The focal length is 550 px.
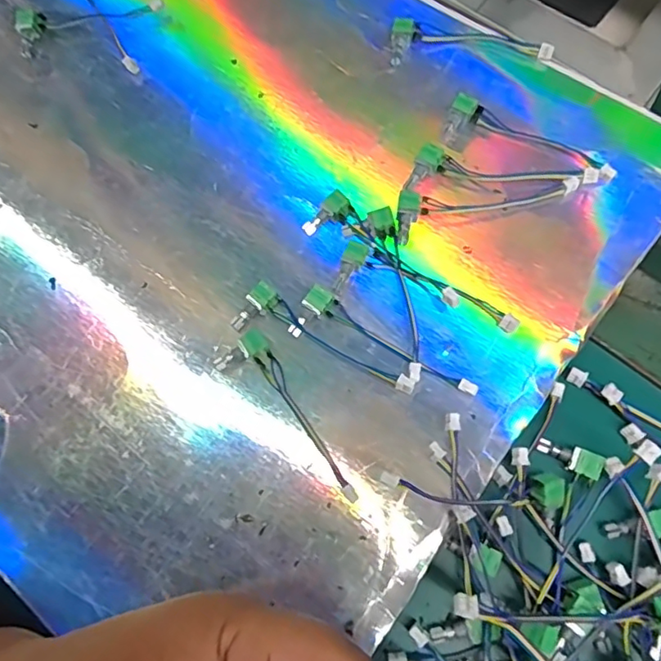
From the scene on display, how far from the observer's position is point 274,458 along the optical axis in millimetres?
259

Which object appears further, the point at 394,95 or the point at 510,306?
the point at 394,95

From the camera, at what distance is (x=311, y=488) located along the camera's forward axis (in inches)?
9.88

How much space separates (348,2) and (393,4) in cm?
2.8

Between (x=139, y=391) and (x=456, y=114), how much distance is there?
22.2cm

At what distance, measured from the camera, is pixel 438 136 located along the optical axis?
0.302 metres

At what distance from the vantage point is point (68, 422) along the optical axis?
10.69 inches

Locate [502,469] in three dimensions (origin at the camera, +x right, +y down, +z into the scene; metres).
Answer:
(0.078, 0.063, 0.252)

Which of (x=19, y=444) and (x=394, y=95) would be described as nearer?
(x=19, y=444)

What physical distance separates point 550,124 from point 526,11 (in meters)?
0.082

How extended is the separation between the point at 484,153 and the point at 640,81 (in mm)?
100

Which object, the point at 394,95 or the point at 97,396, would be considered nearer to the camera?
the point at 97,396

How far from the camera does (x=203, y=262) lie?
29.4cm

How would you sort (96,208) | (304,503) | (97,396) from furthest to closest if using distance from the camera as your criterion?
(96,208), (97,396), (304,503)

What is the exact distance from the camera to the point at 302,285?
11.30 inches

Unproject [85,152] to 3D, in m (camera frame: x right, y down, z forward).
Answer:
(-0.141, -0.102, 0.319)

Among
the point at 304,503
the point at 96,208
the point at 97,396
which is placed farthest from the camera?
the point at 96,208

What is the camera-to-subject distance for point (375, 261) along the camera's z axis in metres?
0.281

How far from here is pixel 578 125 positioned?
0.304 metres

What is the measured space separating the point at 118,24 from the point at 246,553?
32.1 centimetres

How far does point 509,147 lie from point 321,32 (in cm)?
13.6

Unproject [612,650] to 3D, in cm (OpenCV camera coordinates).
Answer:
(11.7, 13.3, 23.1)

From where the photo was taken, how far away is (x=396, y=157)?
0.306m
